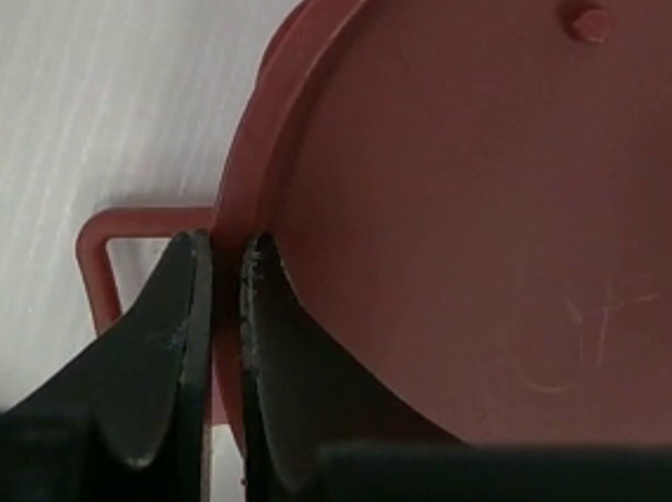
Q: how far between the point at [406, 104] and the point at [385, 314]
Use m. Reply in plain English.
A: The vector from the point at [406, 104] to the point at [385, 314] has a length of 0.035 m.
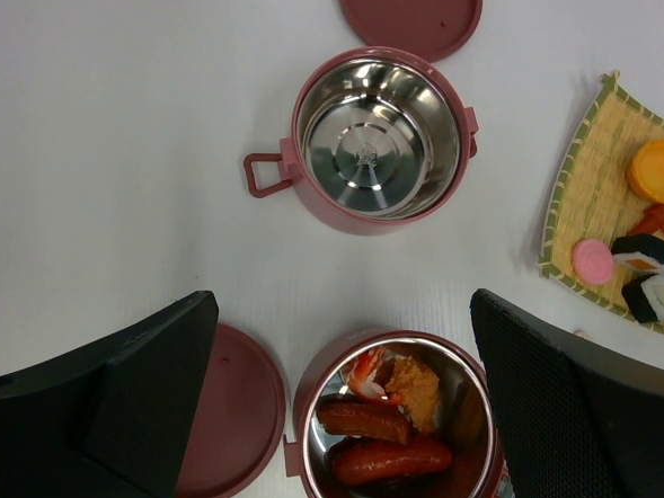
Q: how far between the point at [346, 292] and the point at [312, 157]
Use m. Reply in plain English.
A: The vector from the point at [346, 292] to the point at [312, 157] has a length of 0.123 m.
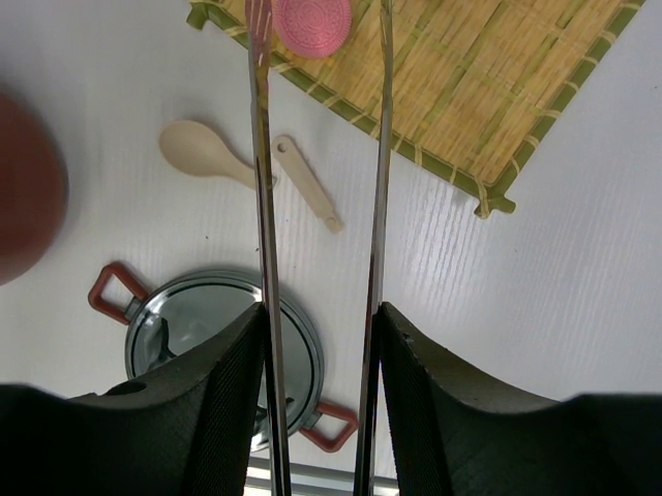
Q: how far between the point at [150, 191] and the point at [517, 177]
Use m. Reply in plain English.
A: The vector from the point at [150, 191] to the point at [517, 177] has a length of 0.243 m.
